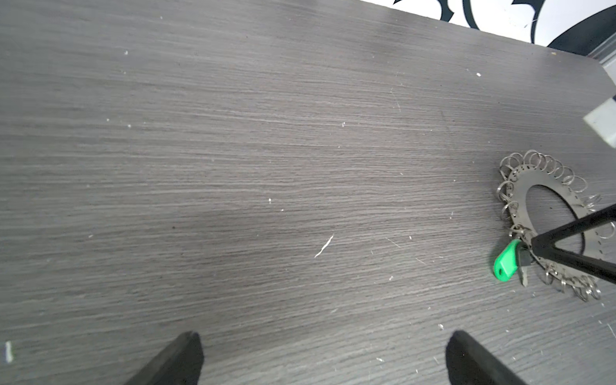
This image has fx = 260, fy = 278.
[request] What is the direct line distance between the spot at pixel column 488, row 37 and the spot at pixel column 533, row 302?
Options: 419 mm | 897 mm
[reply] 419 mm
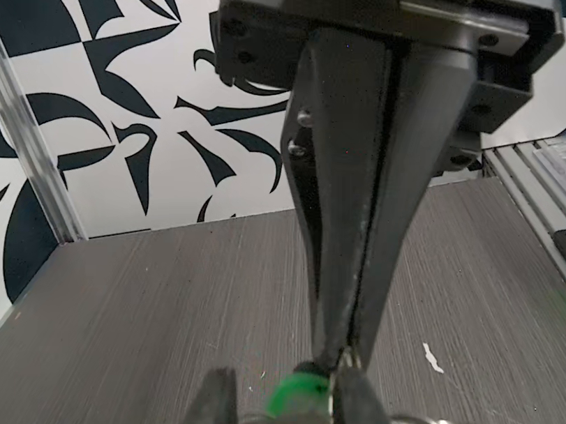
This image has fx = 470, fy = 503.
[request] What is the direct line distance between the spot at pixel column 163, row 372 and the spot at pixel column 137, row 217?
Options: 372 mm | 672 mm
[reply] 372 mm
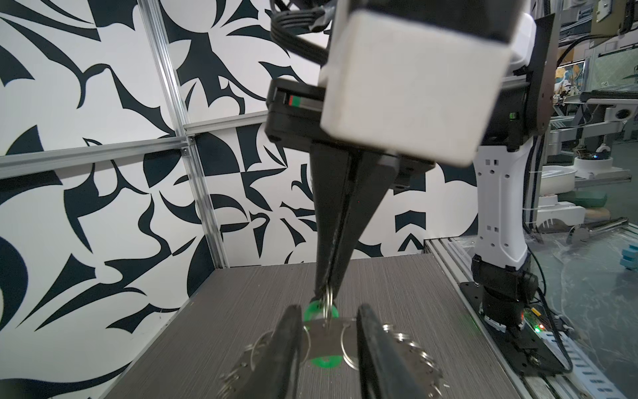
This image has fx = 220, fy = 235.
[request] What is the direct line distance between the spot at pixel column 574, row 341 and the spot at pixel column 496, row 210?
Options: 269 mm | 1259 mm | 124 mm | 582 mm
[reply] 269 mm
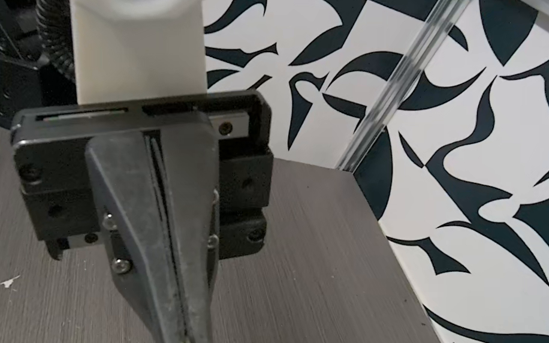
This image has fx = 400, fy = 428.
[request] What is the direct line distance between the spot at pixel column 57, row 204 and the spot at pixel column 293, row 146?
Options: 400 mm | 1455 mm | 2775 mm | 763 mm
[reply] 763 mm
